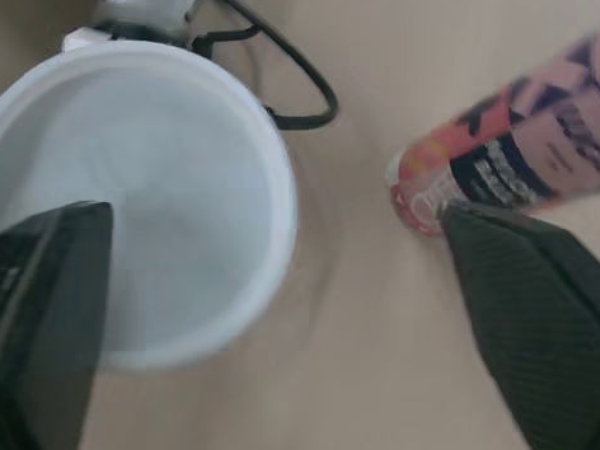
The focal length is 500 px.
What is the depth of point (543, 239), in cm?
7.2
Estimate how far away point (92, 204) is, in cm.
8.6
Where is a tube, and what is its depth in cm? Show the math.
Location: (514, 145)
Opposite edges: (502, 89), (564, 200)
Apparent size = √((564 − 502)² + (200 − 89)²) = 127 px
Physical size ≈ 5.8 cm
Distance = focal length × physical size / apparent size = 500 × 5.8 / 127 = 22.8 cm
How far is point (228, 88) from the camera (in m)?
0.106
